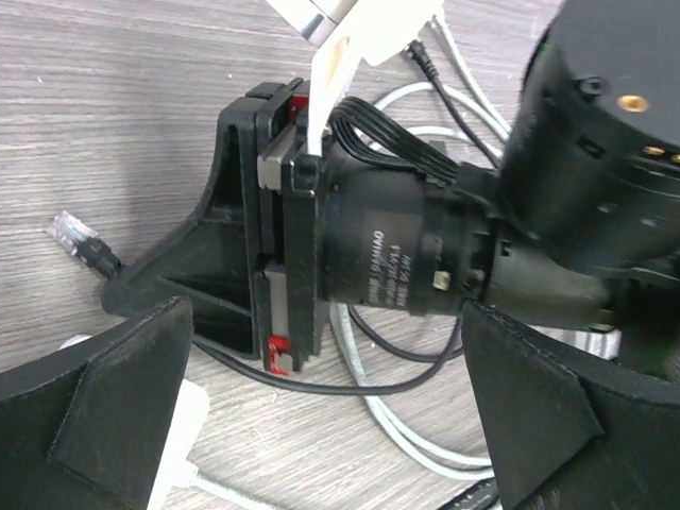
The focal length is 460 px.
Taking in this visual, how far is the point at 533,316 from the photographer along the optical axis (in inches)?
6.10

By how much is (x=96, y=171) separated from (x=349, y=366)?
7.07 inches

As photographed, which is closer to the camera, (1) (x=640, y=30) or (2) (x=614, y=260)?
(1) (x=640, y=30)

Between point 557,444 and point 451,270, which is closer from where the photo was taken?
point 557,444

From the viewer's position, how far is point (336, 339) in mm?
289

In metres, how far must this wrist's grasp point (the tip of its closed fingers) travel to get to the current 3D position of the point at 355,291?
0.017

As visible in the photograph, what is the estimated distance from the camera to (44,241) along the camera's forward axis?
202 millimetres

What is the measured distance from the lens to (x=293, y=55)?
29.0 centimetres

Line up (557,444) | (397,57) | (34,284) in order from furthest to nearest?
(397,57)
(34,284)
(557,444)

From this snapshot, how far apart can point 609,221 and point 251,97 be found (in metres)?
0.118

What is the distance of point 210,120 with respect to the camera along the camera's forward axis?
254 millimetres

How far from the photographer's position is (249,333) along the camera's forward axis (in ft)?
0.616

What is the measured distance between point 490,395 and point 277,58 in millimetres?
239

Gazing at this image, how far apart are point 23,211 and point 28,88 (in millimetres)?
57

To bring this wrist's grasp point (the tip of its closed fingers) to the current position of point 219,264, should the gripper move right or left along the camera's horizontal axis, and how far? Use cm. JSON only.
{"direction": "left", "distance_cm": 4.3}

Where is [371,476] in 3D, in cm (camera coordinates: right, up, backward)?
(2.0, -14.3, -29.4)

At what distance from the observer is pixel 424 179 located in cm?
15.7

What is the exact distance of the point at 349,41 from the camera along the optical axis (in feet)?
0.434

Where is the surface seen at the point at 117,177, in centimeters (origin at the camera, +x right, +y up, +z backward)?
(-10.9, 3.8, -22.2)

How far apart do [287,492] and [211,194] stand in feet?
0.613

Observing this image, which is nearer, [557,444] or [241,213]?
[557,444]

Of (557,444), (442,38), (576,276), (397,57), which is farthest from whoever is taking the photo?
(442,38)

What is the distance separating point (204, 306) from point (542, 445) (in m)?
0.140

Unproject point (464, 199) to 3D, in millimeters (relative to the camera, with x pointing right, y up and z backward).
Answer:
(41, 18, -152)

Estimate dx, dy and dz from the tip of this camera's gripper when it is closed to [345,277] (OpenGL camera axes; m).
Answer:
(0.007, 0.011, -0.009)

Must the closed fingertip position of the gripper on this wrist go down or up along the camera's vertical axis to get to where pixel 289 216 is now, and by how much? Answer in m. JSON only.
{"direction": "up", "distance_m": 0.030}

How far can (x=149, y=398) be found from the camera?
0.115 meters
